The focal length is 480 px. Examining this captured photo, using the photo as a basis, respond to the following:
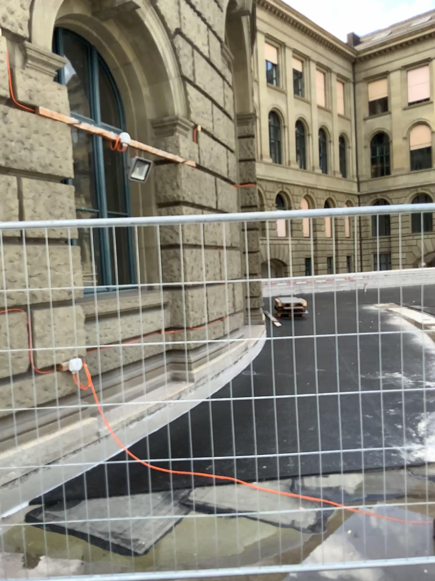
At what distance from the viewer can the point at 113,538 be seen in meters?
3.01

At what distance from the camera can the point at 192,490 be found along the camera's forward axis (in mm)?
3611

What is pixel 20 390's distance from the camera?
3537 millimetres

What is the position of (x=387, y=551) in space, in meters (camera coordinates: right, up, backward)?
(1.00, -1.55, -2.81)

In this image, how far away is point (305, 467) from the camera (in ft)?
12.4

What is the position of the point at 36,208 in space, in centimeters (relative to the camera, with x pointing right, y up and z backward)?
(-143, 62, -373)

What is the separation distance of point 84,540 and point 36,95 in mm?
3228

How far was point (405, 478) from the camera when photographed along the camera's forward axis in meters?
3.48

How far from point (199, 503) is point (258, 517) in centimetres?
46

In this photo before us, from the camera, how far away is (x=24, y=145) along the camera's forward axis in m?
3.61

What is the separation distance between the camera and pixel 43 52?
3.79m

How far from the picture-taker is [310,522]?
122 inches

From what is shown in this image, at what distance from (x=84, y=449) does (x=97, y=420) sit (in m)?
0.26

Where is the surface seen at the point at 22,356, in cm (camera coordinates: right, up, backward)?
(-144, -50, -352)

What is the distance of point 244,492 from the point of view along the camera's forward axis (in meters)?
3.50
